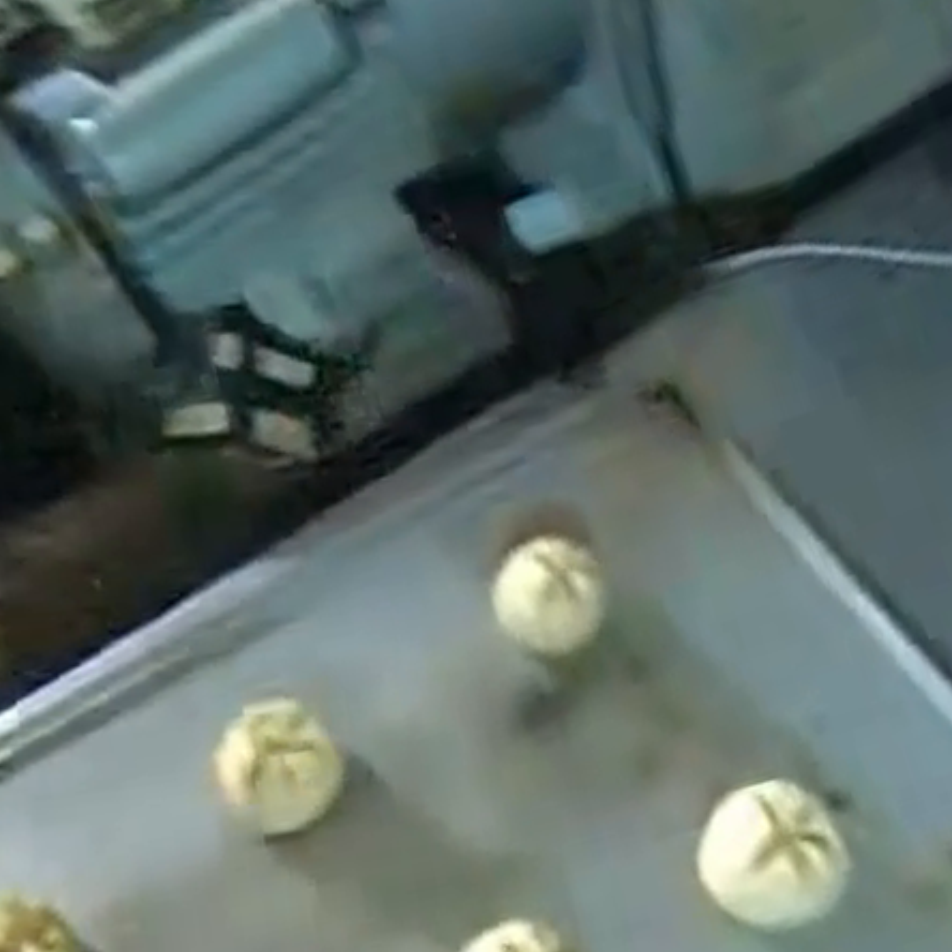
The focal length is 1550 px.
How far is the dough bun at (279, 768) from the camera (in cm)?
65.4
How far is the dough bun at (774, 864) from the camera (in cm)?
63.0
